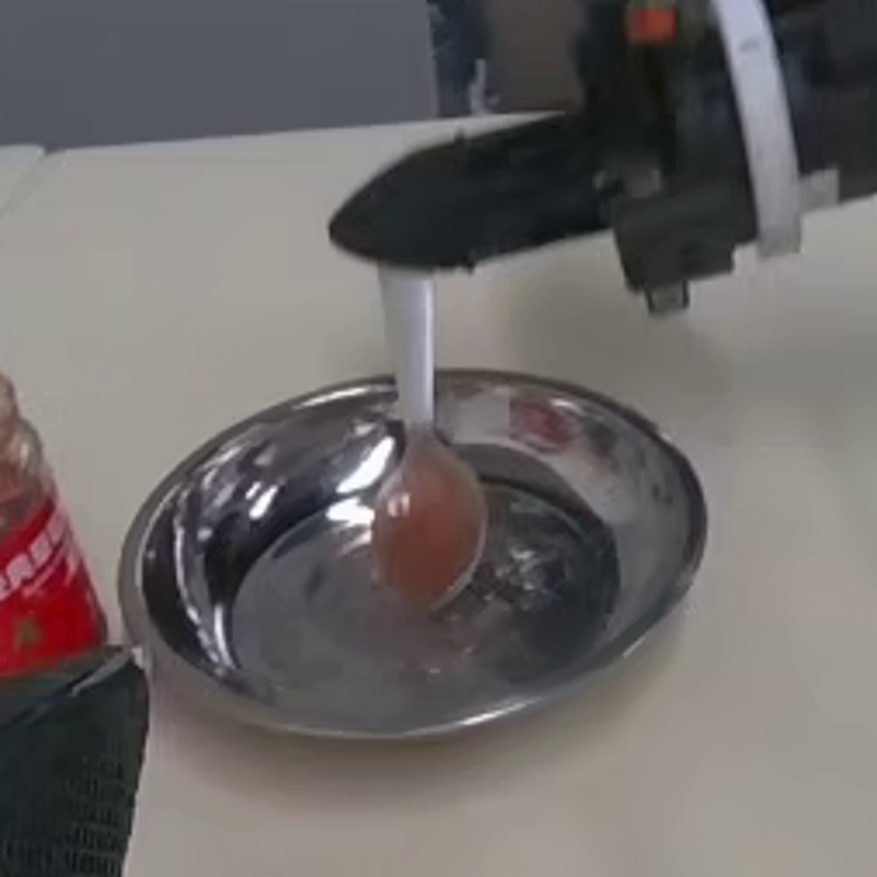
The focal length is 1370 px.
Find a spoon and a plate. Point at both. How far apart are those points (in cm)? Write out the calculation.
Spoon: at (428, 514), depth ~ 33.2 cm
Plate: at (251, 601), depth ~ 33.7 cm
Gap across the image ~ 4.9 cm
Depth gap = 33.7 - 33.2 = 0.5 cm
Total distance = sqrt(gap across the image**2 + depth gap**2) = sqrt(4.9**2 + 0.5**2) = 4.9 cm
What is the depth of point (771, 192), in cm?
30.7
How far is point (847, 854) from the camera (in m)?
0.271
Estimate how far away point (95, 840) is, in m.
0.089
